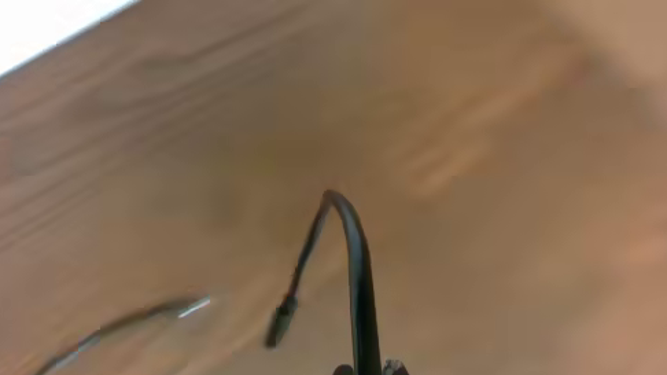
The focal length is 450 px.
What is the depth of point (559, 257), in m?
0.419
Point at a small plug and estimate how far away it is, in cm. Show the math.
Location: (279, 323)
Opposite edges: (270, 348), (291, 295)
Span in pixels = sqrt((291 - 270)^2 + (348 - 295)^2) = 57 px
Actual span ≈ 4.8 cm
Depth = focal length * actual span / span in pixels = 450 * 4.8 / 57 = 37.9 cm
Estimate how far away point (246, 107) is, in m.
0.435
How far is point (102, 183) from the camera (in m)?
0.405
